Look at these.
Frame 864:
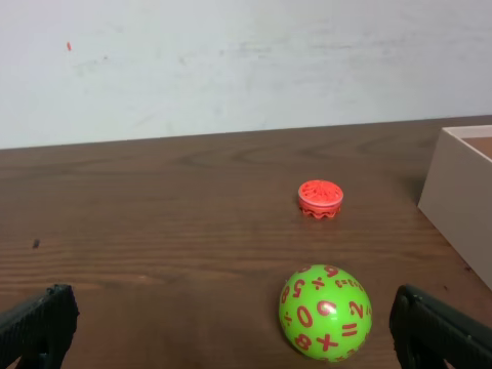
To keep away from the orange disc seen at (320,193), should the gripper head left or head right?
left

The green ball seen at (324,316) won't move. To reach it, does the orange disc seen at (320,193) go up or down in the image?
down

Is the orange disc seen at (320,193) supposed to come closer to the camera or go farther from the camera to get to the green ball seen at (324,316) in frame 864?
closer

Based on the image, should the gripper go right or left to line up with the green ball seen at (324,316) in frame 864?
right

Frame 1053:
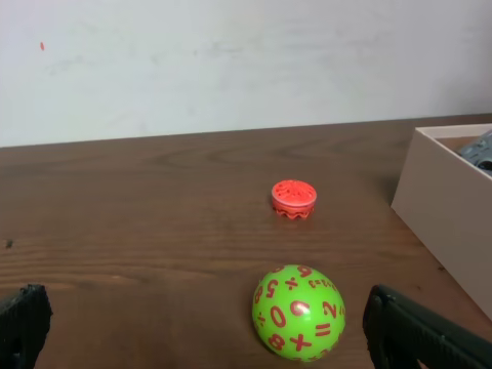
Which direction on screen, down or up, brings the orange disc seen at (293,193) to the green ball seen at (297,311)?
down

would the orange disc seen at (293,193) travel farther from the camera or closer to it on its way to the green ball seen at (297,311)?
closer

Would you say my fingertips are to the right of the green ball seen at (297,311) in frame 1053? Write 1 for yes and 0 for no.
0

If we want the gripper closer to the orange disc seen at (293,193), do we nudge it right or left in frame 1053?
right

